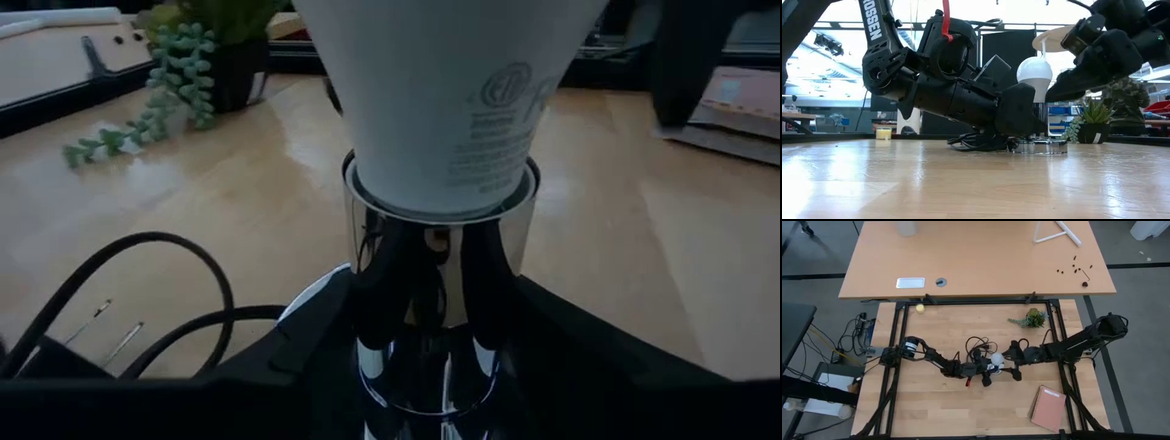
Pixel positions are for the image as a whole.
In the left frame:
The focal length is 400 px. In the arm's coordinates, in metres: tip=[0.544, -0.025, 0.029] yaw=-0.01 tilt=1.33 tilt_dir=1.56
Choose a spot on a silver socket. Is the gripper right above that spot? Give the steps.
Silver socket: pixel (427, 263)
Where the gripper would land: (424, 388)
Gap right in the image ~ -0.003 m
Gap up in the image ~ -0.019 m (measured parallel to the ground, though from here the point appears above the landing spot)
Image right, in the arm's axes = (cos(yaw), sin(yaw)) = (cos(-0.01), sin(-0.01)) = (1.000, -0.010)
Image up, in the arm's axes = (-sin(yaw), cos(yaw)) = (0.010, 1.000)
Move = gap right * image right + gap up * image up = -0.003 * (1.000, -0.010) + (-0.019) * (0.010, 1.000) = (-0.003, -0.019) m
Target = tip + move = (0.544, -0.025) + (-0.003, -0.019) = (0.541, -0.044) m
Distance to move = sqrt((-0.003)**2 + (-0.019)**2) = 0.019 m
Lined up (within 0.02 m)? 0.019 < 0.02, so yes
